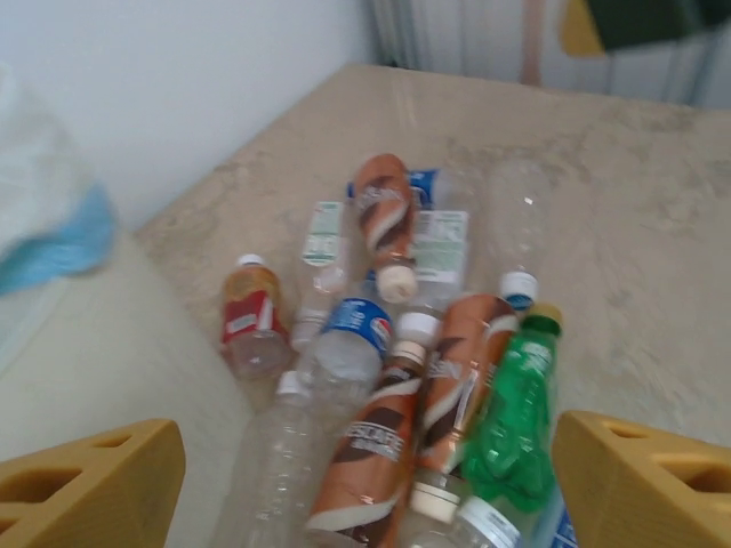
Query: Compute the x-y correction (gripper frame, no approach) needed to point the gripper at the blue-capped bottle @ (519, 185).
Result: Right by 14.9 cm / down by 4.2 cm.
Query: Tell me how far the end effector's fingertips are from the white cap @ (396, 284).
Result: Roughly 27.5 cm.
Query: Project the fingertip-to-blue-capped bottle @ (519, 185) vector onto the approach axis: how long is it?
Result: Roughly 35.3 cm.
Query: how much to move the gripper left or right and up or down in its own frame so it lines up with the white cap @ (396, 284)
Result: Right by 2.7 cm / down by 9.9 cm.
